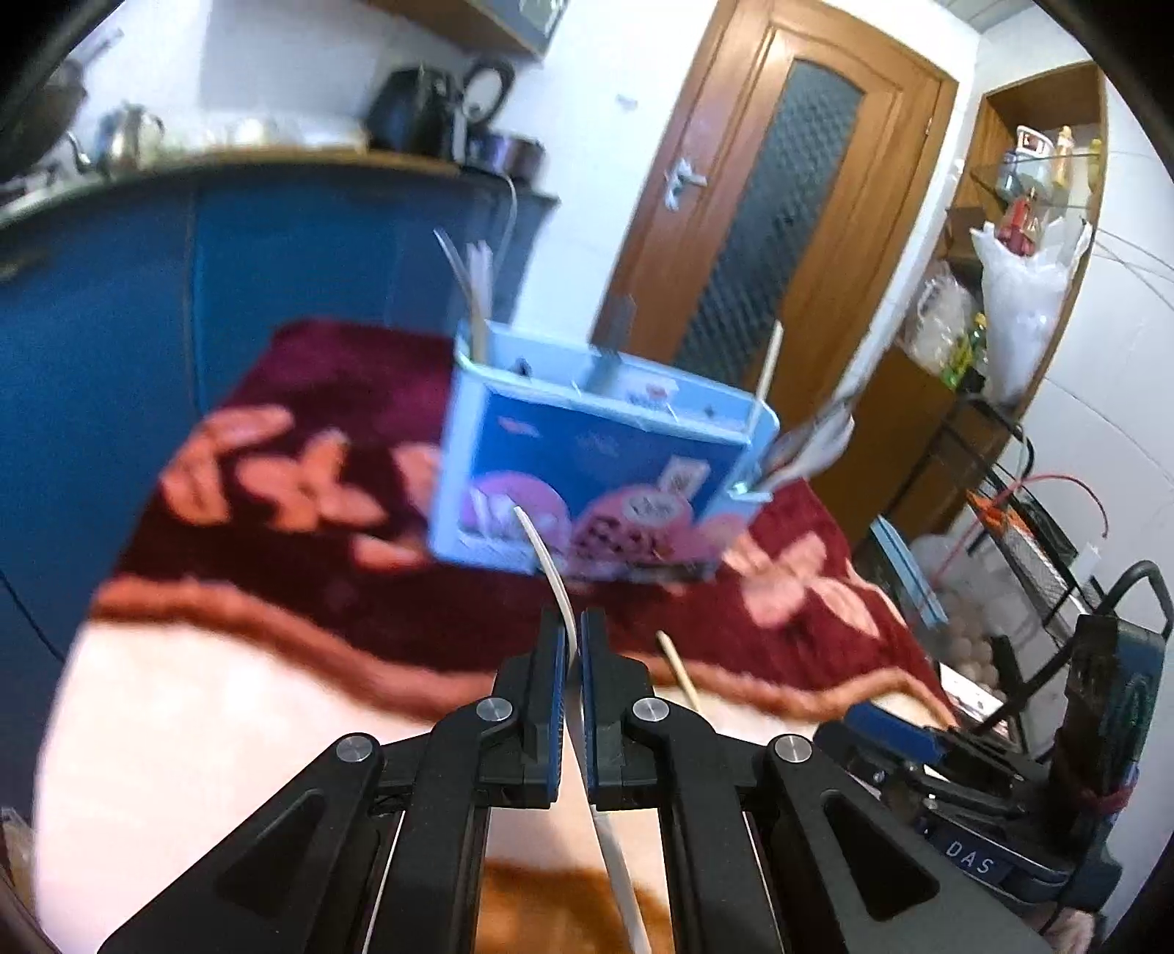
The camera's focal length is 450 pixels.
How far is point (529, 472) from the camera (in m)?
0.20
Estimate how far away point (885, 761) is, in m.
0.13
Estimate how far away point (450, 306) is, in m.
1.07
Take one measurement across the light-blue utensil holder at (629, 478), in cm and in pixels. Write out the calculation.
Real span ≈ 12.6 cm
Opposite edges: (590, 578), (621, 354)
Span in the image = √((621 - 590)² + (578 - 354)²) = 226 px
